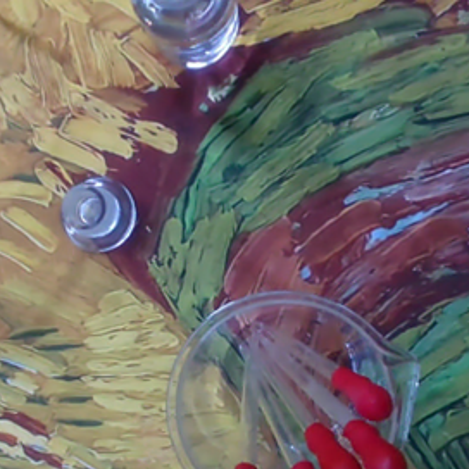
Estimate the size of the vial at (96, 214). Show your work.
True size ≈ 3.6 cm
Edges: (62, 214), (135, 214)
Size in pixels = 135 - 62 = 73 px
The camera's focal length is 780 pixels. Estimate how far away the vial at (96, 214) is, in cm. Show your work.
Depth = focal length * true size / size in pixels = 780 * 3.6 / 73 = 38.5 cm
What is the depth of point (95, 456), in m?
0.39
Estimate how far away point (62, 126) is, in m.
0.39
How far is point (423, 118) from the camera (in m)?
0.38
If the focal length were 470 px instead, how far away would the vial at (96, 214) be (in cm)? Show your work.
Depth = focal length * true size / size in pixels = 470 * 3.6 / 73 = 23.2 cm
